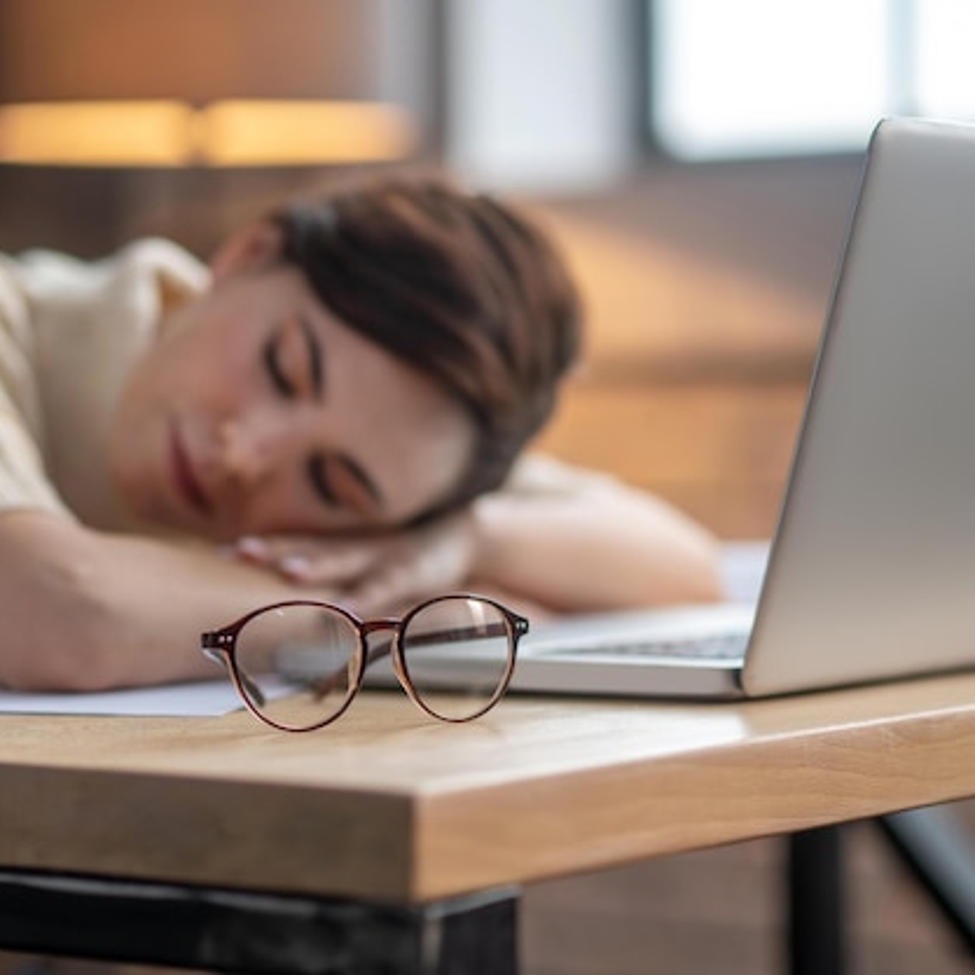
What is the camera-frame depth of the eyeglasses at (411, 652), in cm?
91.0
